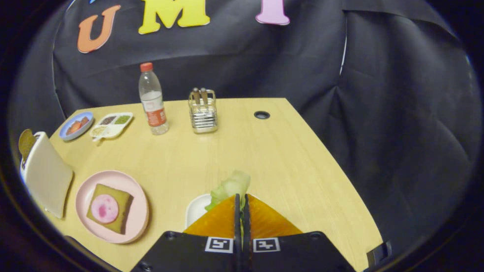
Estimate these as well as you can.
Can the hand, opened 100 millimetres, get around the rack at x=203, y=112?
Yes

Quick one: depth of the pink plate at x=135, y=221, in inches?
7.0 inches

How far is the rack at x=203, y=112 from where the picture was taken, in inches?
16.7 inches

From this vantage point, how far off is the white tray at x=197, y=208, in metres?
0.236 metres

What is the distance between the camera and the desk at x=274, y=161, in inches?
14.2 inches

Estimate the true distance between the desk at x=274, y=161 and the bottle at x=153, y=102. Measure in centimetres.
35.7 centimetres

